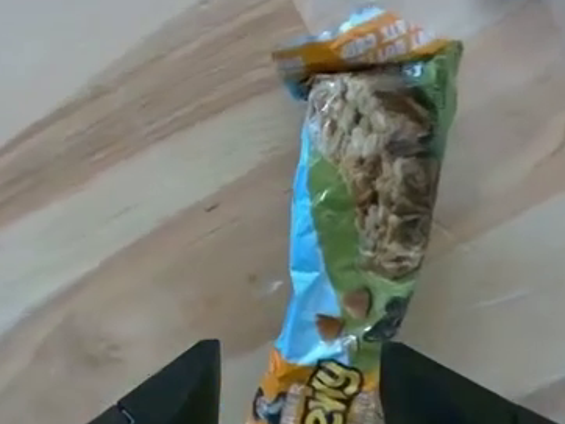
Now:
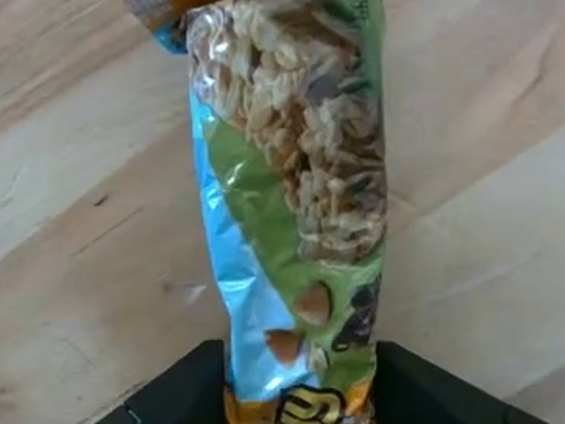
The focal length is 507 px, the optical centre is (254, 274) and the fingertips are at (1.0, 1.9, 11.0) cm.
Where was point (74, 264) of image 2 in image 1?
[182, 254]
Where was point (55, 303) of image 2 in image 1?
[162, 282]
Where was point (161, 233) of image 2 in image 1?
[254, 237]
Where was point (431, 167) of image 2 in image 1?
[470, 206]
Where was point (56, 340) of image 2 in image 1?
[159, 312]
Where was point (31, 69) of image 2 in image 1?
[174, 105]
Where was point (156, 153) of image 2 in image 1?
[260, 176]
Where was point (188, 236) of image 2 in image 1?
[273, 243]
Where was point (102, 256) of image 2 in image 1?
[205, 250]
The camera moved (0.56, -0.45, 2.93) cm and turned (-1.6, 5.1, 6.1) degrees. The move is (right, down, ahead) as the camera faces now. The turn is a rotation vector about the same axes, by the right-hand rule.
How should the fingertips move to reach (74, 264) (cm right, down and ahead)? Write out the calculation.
Match in image 1: (182, 254)
Lens distortion: small
Corrected for the turn = (182, 254) rotated by (1.6, -5.1, -6.1) degrees = (133, 250)
Disparity in x = 133 - 74 = 59 px
Pixels from centre = 133 - 254 = -121 px
Depth = (focal length * move right - pixels from centre * move ahead) / disparity = (507 * 0.56 - (-121) * 2.93) / 59 = (283.92 - (-354.53)) / 59 = 638.45 / 59 = 10.8 cm
Right of the camera = (x - centre x) * depth / focal length = (74 - 254) * 10.8 / 507 = -3.8 cm
Down from the camera = (y - centre y) * depth / focal length = (264 - 274) * 10.8 / 507 = -0.2 cm
From the fingertips = (right, down, depth) - fingertips = (-3.8, -0.2, 10.8) - (1.0, 1.9, 11.0) = (-4.8, -2.1, -0.2) cm
Between the fingers? no
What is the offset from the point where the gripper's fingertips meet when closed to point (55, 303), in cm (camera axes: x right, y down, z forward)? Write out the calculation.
Match in image 1: (162, 282)
Lens distortion: small
Corrected for the turn = (162, 282) rotated by (1.6, -5.1, -6.1) degrees = (115, 280)
Disparity in x = 115 - 55 = 60 px
Pixels from centre = 115 - 254 = -139 px
Depth = (focal length * move right - pixels from centre * move ahead) / disparity = (507 * 0.56 - (-139) * 2.93) / 60 = (283.92 - (-407.27)) / 60 = 691.19 / 60 = 11.5 cm
Right of the camera = (x - centre x) * depth / focal length = (55 - 254) * 11.5 / 507 = -4.5 cm
Down from the camera = (y - centre y) * depth / focal length = (303 - 274) * 11.5 / 507 = 0.7 cm
From the fingertips = (right, down, depth) - fingertips = (-4.5, 0.7, 11.5) - (1.0, 1.9, 11.0) = (-5.5, -1.2, 0.5) cm
Between the fingers? no
